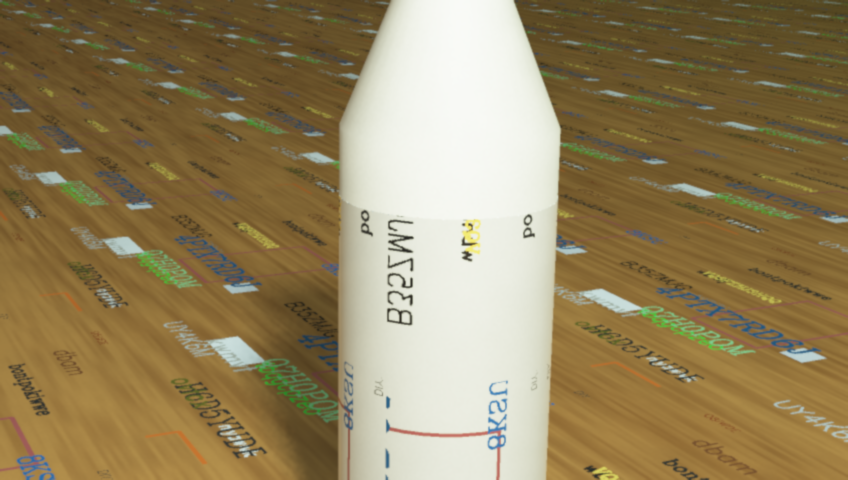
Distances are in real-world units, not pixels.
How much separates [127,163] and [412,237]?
571 millimetres

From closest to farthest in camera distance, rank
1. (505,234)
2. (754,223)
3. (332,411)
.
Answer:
(505,234), (332,411), (754,223)

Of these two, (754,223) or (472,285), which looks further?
(754,223)

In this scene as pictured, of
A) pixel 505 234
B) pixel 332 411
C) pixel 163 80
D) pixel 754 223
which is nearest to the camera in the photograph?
pixel 505 234

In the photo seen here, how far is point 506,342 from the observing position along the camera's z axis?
0.324 m

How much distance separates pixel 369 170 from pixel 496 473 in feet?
0.257

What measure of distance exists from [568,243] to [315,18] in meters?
1.106

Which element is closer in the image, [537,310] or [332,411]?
[537,310]

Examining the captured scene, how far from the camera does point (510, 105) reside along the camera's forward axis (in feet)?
1.031

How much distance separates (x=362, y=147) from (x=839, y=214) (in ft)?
1.638

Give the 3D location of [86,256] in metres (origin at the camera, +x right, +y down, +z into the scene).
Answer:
(-0.156, 0.008, 0.648)

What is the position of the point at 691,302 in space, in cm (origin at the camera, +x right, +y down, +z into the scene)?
(11.4, 2.7, 59.4)

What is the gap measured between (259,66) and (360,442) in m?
0.992

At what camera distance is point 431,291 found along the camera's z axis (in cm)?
31.7

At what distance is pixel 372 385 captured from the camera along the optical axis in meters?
0.330

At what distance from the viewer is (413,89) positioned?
31.2 cm

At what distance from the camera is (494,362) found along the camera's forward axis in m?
0.324

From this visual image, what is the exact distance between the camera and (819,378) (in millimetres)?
505

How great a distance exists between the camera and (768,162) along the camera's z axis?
35.20 inches

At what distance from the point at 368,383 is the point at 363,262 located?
2.9cm

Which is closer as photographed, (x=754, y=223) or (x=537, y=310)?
(x=537, y=310)

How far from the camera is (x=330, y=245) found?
675mm

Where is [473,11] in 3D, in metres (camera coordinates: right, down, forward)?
(0.011, -0.051, 0.314)
